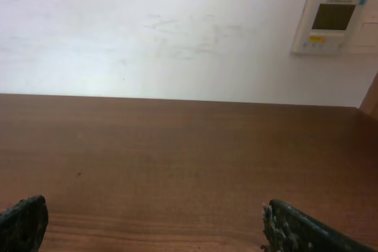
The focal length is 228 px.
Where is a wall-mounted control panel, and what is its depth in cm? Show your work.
Position in the image: (325, 25)
Edge pixels: (299, 26), (357, 26)
Size in pixels = 357 - 299 = 58 px
Actual size: about 13.5 cm
Distance = focal length * actual size / size in pixels = 228 * 13.5 / 58 = 53.1 cm
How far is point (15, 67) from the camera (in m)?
0.589
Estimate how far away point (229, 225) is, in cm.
28.5
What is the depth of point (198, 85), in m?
0.609
